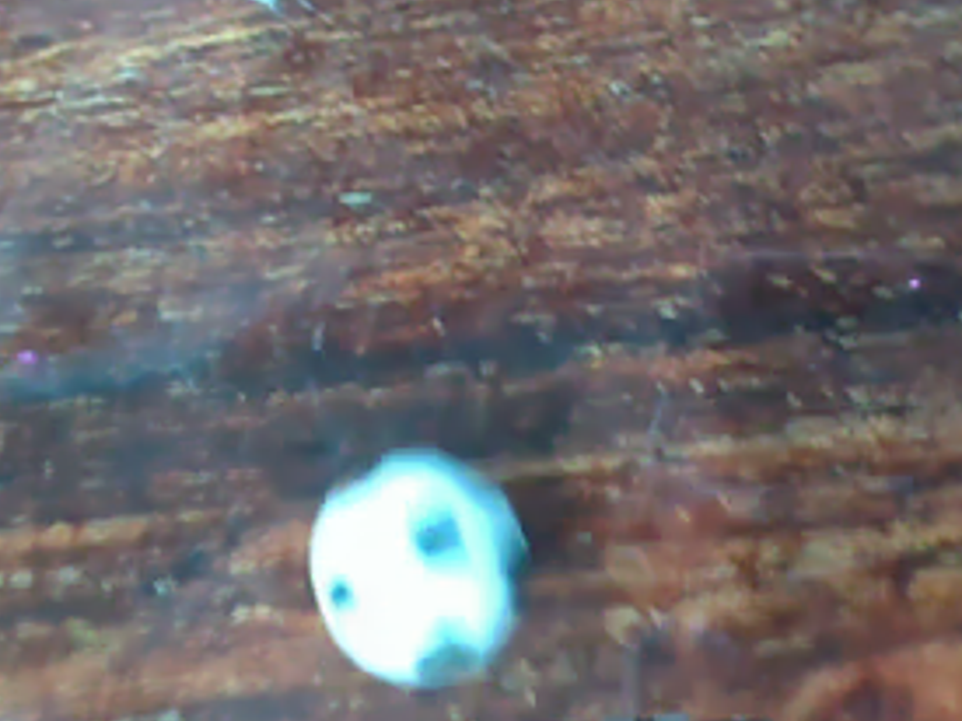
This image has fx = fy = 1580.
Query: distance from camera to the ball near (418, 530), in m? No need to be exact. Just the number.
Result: 0.27
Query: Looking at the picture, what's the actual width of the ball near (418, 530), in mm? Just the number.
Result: 36
